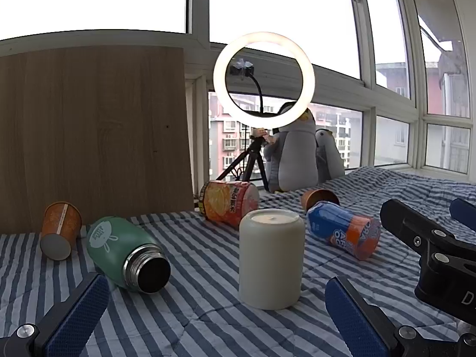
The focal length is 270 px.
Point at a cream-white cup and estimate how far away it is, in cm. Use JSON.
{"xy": [271, 257], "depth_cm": 25.5}
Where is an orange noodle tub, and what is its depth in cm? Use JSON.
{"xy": [228, 202], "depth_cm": 48.6}
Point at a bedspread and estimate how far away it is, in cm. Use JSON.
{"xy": [198, 350], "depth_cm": 20.7}
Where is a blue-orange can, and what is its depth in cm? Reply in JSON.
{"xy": [342, 230], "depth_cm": 36.9}
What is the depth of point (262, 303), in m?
0.267
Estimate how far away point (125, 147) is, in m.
0.547
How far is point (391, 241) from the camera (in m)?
0.398
